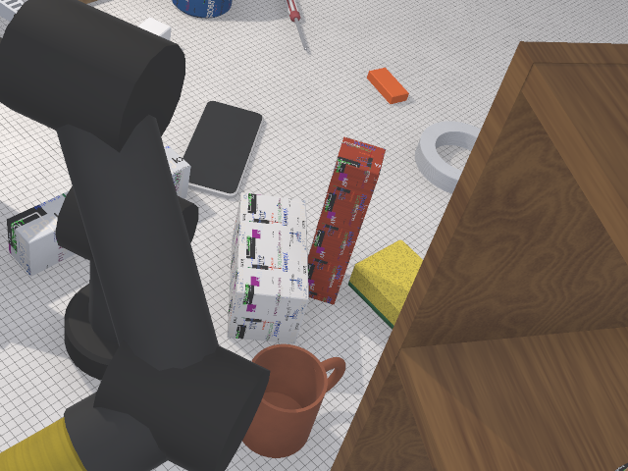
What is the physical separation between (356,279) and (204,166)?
23.0cm

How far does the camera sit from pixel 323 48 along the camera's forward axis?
1234 mm

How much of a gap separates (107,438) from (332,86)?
73.1 centimetres

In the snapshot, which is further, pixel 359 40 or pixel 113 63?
pixel 359 40

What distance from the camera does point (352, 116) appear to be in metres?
1.143

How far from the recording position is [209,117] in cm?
107.2

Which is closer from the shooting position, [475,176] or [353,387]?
[475,176]

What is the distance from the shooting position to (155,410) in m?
0.538

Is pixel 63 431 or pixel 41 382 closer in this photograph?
pixel 63 431

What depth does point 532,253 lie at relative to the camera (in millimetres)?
533

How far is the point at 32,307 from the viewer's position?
33.21 inches

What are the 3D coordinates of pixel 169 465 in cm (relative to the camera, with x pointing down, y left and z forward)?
(20.1, 12.6, 76.1)

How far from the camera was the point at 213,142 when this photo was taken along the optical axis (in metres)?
1.042

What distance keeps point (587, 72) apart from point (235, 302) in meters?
0.478

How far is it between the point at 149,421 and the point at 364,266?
0.420 metres

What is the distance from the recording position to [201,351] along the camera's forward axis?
0.552m

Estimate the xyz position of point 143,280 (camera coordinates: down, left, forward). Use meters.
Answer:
(0.027, 0.104, 0.535)
